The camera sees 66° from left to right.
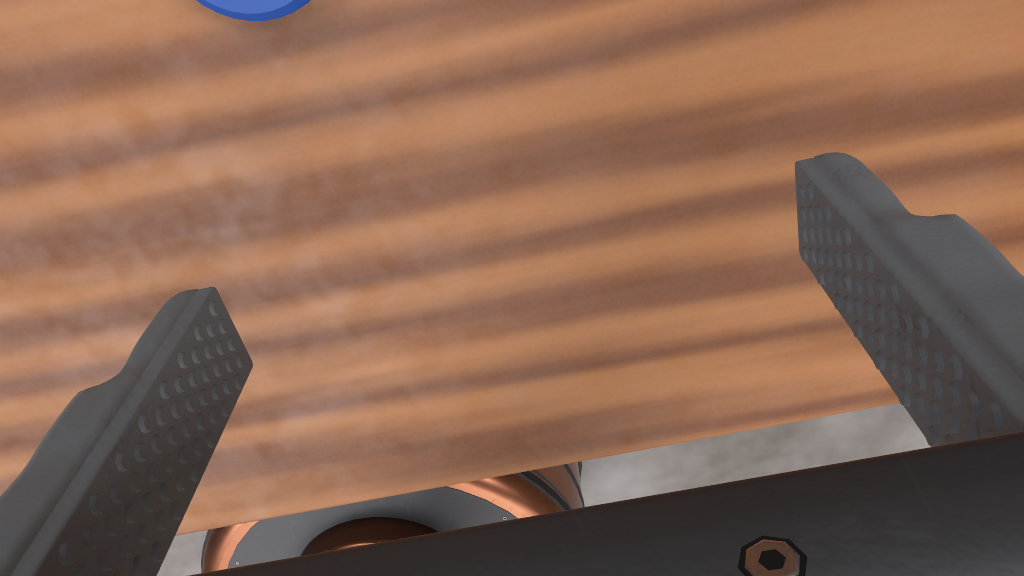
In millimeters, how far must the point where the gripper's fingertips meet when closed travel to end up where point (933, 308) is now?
77

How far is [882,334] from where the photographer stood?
0.114 metres

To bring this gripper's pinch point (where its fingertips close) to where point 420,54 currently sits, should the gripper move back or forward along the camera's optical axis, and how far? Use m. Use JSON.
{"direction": "forward", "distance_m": 0.271}

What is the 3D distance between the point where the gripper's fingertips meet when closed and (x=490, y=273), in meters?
0.339

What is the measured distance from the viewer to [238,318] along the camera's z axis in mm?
505

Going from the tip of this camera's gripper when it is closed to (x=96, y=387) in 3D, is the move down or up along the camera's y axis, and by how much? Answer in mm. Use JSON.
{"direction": "down", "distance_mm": 20}

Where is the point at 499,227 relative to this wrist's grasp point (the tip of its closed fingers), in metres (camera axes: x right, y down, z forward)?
(-0.006, -0.033, 0.323)

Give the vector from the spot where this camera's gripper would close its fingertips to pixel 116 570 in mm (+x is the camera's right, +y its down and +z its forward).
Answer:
(-53, 43, -44)

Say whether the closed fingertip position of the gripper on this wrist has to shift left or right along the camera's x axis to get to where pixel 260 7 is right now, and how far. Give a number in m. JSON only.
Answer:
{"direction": "left", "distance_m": 0.122}

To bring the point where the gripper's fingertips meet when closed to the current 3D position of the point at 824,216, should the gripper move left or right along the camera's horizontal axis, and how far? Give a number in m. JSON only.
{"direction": "right", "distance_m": 0.052}

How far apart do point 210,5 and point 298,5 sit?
4.3 centimetres

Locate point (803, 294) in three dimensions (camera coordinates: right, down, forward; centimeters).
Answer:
(18.6, 0.4, 50.2)

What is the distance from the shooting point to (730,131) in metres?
0.447

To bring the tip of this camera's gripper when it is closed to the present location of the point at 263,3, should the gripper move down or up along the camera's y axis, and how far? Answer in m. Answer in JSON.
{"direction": "up", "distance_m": 0.136}

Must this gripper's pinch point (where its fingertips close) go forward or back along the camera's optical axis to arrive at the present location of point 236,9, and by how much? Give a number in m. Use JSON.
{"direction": "forward", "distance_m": 0.235}

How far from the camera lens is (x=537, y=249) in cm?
48.3

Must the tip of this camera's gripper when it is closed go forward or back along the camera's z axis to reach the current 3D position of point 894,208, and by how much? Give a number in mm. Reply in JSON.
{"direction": "back", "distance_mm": 33}

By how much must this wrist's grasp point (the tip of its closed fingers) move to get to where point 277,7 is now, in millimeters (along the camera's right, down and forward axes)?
(-114, -134, 235)
